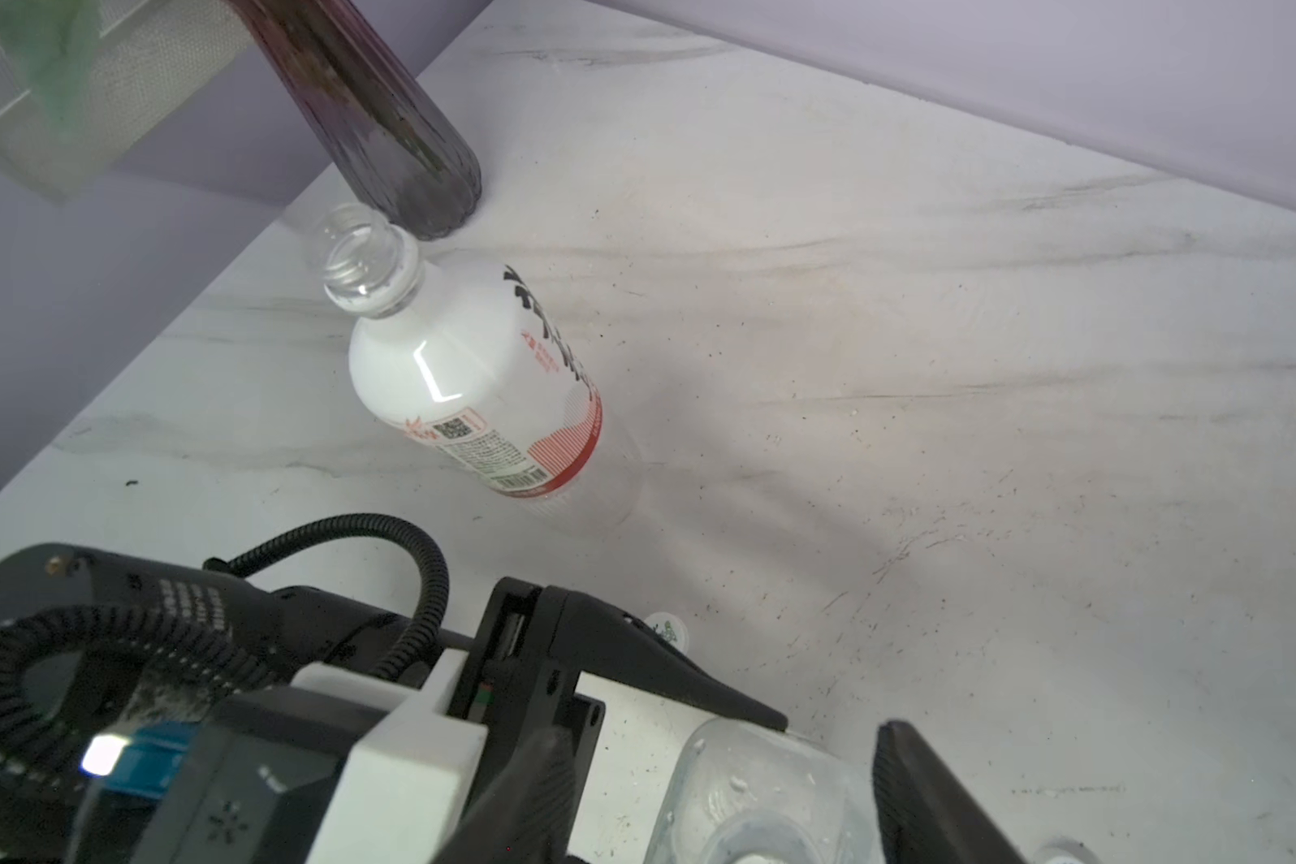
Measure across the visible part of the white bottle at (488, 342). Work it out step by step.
True span ≈ 6.8 cm
Opposite edges: (426, 444), (524, 285)
Span in the image = √((524 - 426)² + (444 - 285)²) = 187 px
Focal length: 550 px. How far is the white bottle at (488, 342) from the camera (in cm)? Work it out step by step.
Depth = focal length × true span / span in the image = 550 × 6.8 / 187 = 20.0 cm
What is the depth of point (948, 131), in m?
0.447
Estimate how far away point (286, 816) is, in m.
0.092
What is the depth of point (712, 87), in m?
0.506
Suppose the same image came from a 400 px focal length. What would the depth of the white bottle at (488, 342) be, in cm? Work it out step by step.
Depth = focal length × true span / span in the image = 400 × 6.8 / 187 = 14.5 cm
